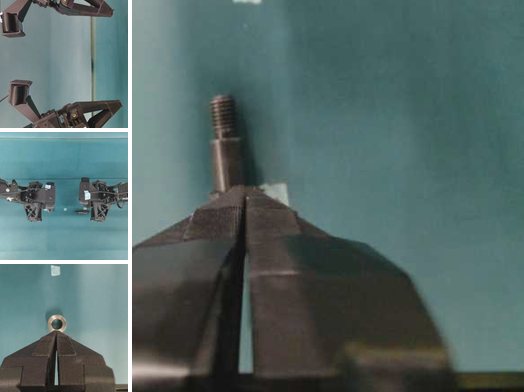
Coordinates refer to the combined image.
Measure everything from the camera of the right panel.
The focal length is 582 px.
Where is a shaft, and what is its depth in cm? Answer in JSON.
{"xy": [225, 146], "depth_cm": 25.4}
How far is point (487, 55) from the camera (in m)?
0.260
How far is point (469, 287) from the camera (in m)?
0.272
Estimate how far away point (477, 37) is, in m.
0.259
